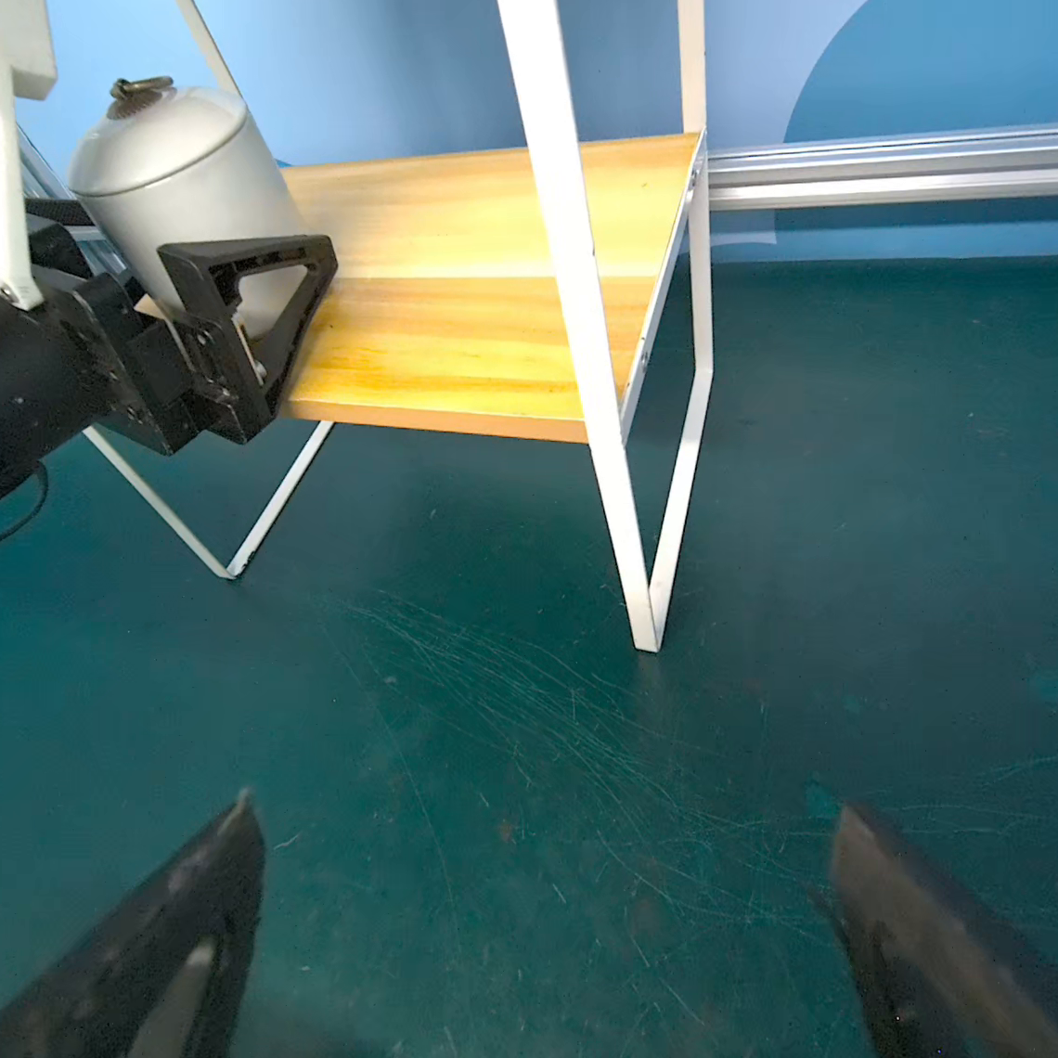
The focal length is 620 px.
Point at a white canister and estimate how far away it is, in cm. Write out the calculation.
Position in the image: (174, 174)
Edge pixels: (101, 229), (257, 125)
Size in the image = sqrt((257 - 101)^2 + (229 - 125)^2) = 187 px
Actual size: about 7.5 cm
Distance from the camera = focal length * actual size / size in the image = 620 * 7.5 / 187 = 24.9 cm
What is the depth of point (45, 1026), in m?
0.063
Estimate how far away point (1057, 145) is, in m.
0.398
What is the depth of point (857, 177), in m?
0.445
